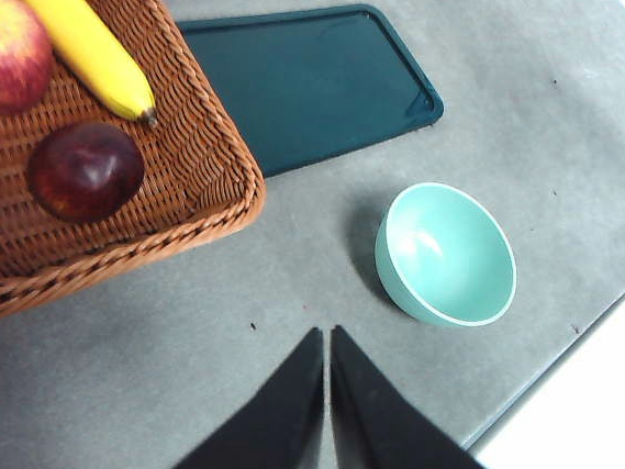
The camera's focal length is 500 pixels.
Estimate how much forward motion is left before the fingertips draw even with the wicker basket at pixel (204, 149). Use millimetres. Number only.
244

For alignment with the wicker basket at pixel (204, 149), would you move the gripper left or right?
left

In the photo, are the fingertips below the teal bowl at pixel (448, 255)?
yes

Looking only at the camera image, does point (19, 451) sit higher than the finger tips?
no

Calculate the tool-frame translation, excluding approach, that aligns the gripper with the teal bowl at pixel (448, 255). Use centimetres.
right by 10.8, then down by 11.6

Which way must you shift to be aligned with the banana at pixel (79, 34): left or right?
left

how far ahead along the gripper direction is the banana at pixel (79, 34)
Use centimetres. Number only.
26.0

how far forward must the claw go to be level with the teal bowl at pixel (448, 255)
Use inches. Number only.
12.1

